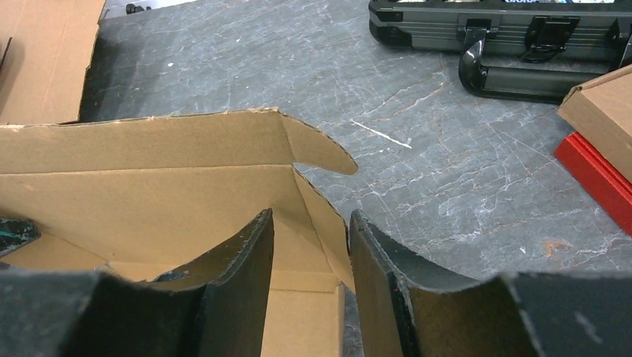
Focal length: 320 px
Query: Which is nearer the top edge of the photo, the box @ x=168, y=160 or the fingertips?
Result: The box @ x=168, y=160 is closer to the top edge than the fingertips.
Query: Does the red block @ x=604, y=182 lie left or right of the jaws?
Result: The red block @ x=604, y=182? right.
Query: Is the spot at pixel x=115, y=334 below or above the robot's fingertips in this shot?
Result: The spot at pixel x=115, y=334 appears below the robot's fingertips in the shot.
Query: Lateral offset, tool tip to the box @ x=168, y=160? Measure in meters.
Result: About 0.064 meters left.
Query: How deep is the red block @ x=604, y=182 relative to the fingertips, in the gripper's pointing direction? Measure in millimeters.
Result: 63 millimeters forward.
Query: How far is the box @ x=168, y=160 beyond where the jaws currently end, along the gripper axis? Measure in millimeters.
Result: Looks like 16 millimeters.
